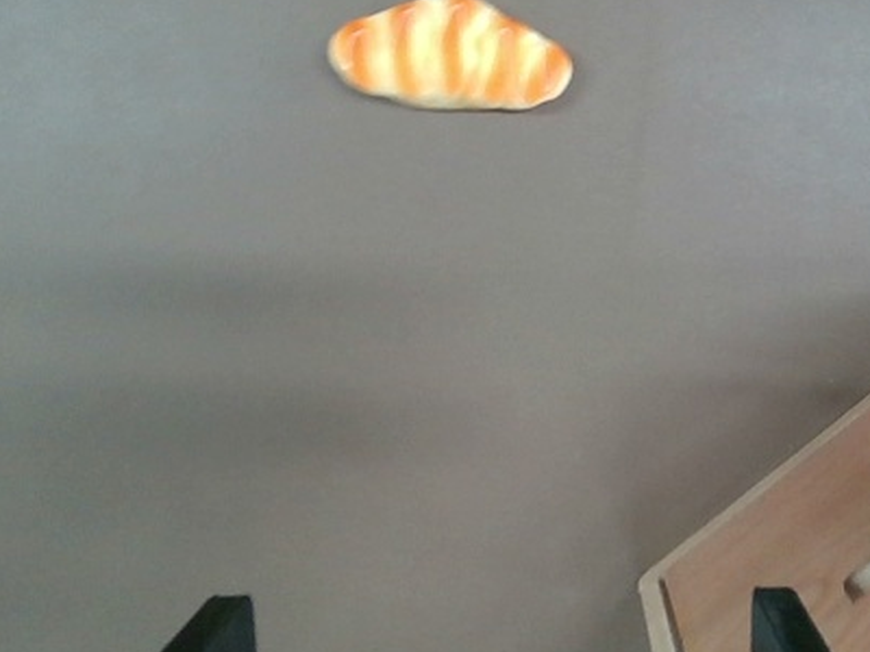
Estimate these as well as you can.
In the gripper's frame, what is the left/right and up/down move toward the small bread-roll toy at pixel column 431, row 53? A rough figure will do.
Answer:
Left by 6 centimetres / up by 13 centimetres.
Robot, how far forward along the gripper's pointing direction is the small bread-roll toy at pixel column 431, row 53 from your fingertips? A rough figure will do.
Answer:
34 centimetres.
